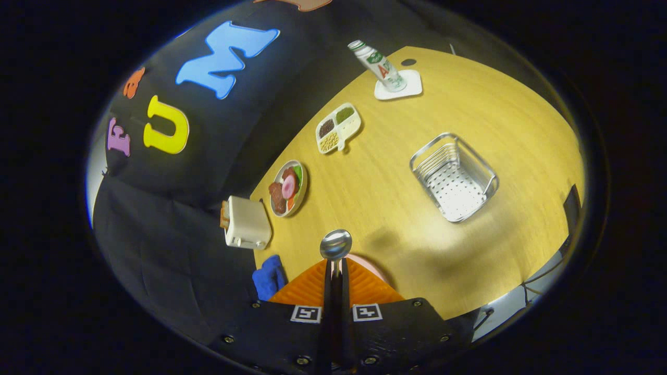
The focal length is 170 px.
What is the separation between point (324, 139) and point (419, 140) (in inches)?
11.33

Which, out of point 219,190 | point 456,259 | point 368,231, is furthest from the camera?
point 219,190

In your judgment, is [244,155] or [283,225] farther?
[244,155]

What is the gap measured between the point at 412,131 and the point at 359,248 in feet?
0.95

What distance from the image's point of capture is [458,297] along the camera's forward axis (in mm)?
163

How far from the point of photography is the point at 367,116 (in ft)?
1.32

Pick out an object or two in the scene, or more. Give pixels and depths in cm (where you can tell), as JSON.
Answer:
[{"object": "blue cloth", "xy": [270, 277], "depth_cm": 40.1}, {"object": "wooden table", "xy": [396, 172], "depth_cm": 31.0}, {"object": "bottle", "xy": [379, 65]}, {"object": "white toaster", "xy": [246, 223], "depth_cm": 50.0}, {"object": "metal spoon", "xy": [335, 244]}, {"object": "pink plate", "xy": [361, 261]}]

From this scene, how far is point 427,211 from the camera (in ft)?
0.82

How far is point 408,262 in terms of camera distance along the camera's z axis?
246mm

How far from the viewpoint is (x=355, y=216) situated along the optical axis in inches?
13.68

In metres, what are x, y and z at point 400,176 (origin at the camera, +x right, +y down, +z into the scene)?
(0.118, -0.038, 0.302)

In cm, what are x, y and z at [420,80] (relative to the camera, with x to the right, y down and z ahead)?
(20.7, -32.7, 29.7)

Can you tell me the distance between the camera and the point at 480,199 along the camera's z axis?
0.608ft

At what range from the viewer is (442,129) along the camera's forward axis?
0.851 feet

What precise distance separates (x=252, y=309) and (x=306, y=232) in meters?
0.39

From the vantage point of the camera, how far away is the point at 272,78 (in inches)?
16.02

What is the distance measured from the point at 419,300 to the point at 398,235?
21.8 cm

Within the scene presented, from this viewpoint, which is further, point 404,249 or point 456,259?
point 404,249
